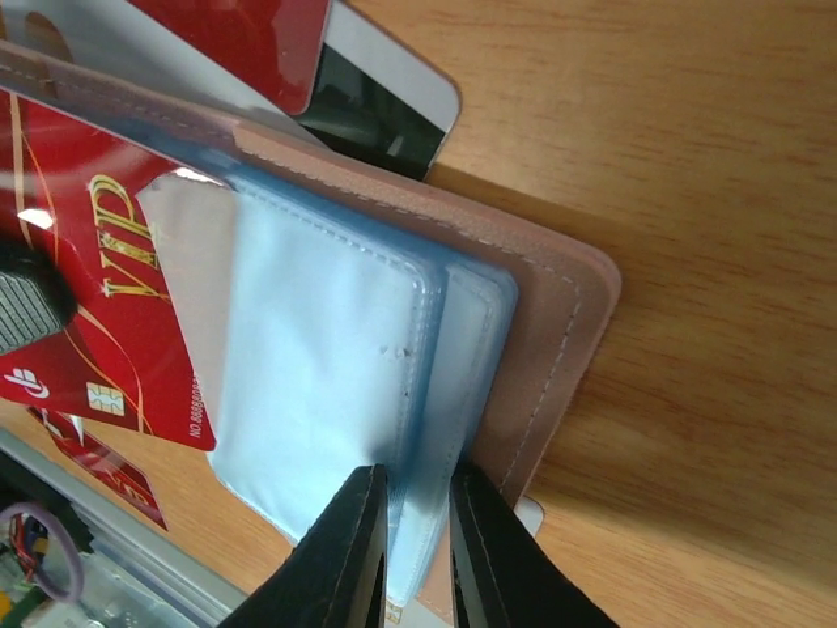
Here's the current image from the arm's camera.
What's the remaining forward stroke to the red credit card seen at 266,42, in centimeters? Return JSON. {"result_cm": 0.5}
Please report the left/right offset of the red credit card seen at 266,42 from the gripper. Measure in centimeters. Return JSON. Positive means right. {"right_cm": -2.0}
What's the vertical misalignment between the gripper heading and the red credit card seen at 266,42, seen in the wrist cam, in centimeters? Return JSON. Use signs: + is up. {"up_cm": 7.4}
